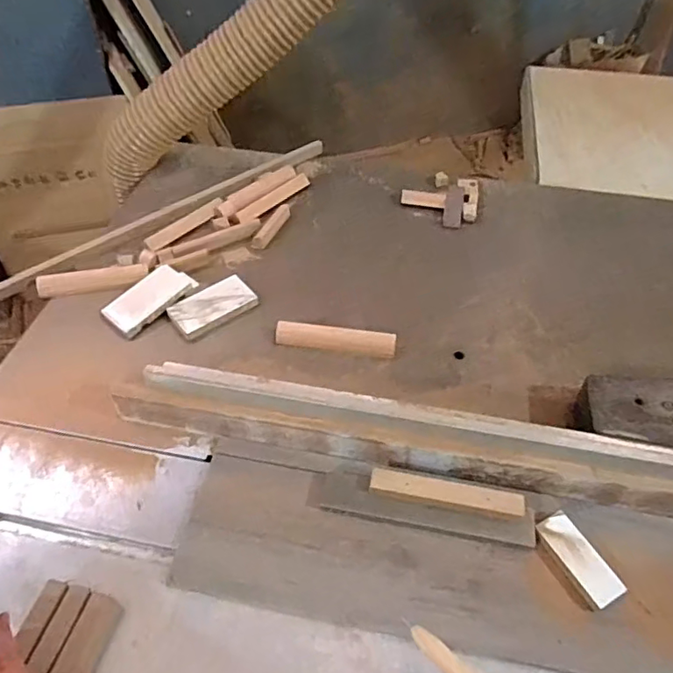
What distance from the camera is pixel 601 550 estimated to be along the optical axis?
0.606m

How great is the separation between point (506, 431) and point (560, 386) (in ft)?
0.589

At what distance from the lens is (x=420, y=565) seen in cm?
61.1

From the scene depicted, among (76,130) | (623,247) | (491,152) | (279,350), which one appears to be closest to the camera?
(279,350)

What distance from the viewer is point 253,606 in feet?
1.907

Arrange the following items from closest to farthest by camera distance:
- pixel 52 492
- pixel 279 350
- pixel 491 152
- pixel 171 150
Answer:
pixel 52 492
pixel 279 350
pixel 171 150
pixel 491 152

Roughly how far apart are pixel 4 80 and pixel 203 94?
89.8 centimetres

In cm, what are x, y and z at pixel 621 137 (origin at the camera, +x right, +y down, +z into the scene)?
(65.5, -45.8, 126.8)

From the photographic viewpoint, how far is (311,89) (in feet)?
8.249

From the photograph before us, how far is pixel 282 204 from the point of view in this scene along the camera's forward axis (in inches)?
40.63

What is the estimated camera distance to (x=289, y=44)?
1000 mm

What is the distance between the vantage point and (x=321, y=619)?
1.881ft

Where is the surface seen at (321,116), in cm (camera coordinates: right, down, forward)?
(-7.2, -103.6, 259.5)

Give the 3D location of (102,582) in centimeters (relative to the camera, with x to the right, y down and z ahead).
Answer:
(-25.9, 27.1, 60.7)

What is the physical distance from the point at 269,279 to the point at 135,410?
314 millimetres

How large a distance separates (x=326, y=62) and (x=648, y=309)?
2006 mm

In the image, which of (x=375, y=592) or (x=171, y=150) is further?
(x=171, y=150)

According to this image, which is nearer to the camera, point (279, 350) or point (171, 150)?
point (279, 350)

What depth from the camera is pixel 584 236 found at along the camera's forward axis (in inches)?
40.69

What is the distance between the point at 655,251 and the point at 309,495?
78.7cm

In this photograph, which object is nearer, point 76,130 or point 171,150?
point 171,150

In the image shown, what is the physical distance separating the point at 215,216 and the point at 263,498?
0.554 m

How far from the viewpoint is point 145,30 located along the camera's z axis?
1.770 meters
